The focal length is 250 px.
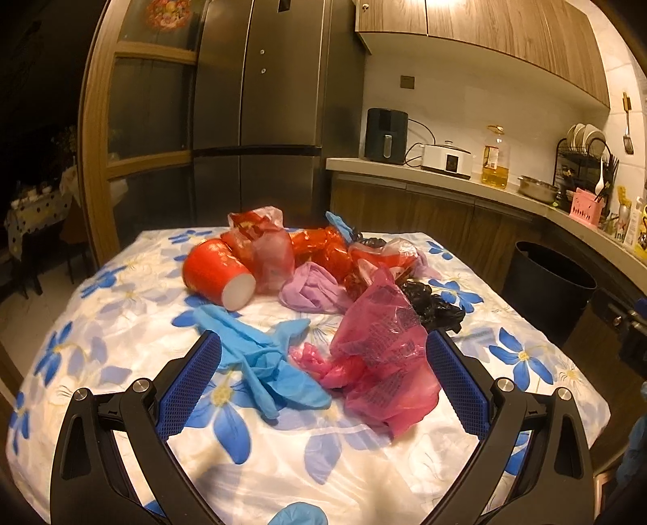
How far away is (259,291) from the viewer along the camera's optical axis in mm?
317

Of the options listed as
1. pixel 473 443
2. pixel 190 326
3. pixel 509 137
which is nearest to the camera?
pixel 473 443

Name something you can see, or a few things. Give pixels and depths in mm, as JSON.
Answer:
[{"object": "red paper cup", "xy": [214, 270], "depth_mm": 269}, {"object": "table", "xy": [364, 464], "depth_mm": 135}, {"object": "pink plastic bag", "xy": [384, 351], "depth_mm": 161}, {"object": "blue glove", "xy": [258, 355], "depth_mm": 193}, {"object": "black bag", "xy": [436, 303], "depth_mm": 250}, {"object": "purple glove", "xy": [311, 288], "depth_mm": 307}]

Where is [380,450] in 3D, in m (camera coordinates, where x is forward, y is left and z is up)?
(0.146, -0.044, -0.140)

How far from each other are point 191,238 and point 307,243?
297 millimetres

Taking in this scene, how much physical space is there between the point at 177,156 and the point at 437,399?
139.9cm

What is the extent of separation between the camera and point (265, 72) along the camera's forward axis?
2.585ft

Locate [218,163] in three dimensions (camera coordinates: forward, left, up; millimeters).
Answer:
(1050, 489, 481)

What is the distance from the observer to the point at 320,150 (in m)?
0.921

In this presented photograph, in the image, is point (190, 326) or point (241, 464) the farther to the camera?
point (190, 326)

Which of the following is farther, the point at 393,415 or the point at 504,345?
the point at 504,345

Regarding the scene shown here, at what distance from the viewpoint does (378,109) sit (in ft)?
3.586

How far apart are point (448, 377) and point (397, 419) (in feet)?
0.338

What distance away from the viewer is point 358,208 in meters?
1.042

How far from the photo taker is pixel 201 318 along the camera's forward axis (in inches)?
9.25

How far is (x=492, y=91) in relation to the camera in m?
0.959

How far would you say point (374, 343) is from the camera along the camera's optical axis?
16.6 centimetres

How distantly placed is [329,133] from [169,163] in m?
0.810
